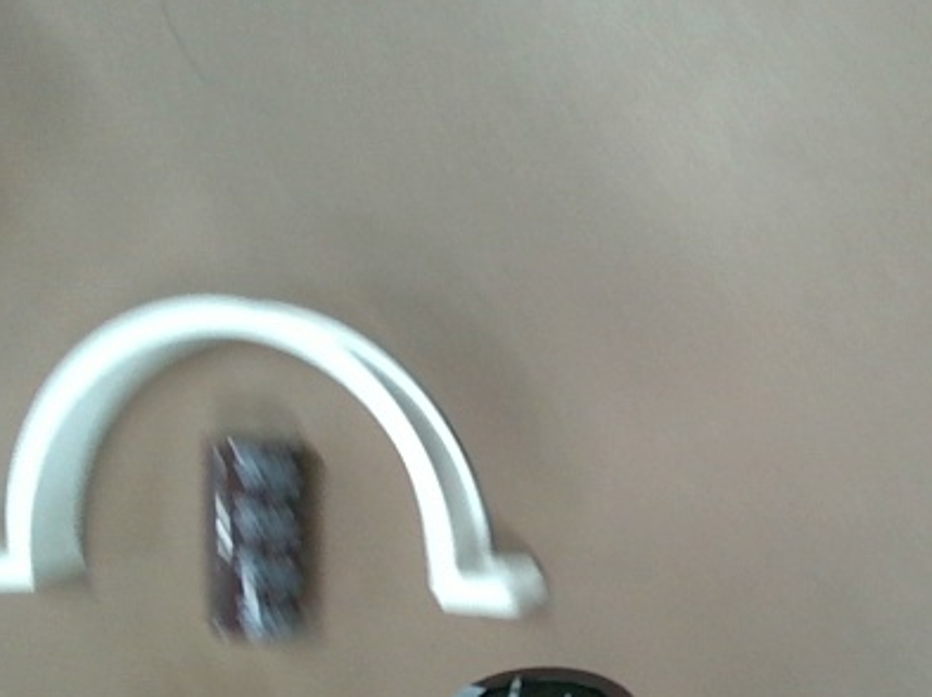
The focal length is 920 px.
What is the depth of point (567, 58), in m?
0.27
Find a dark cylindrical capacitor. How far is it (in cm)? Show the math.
Location: (254, 475)
Edges: (257, 439), (257, 638)
Size in the image = 638 - 439 = 199 px
True size ≈ 6.3 cm
Depth = focal length × true size / size in the image = 920 × 6.3 / 199 = 29.1 cm
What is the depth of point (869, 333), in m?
0.26
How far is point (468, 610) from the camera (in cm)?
29.9
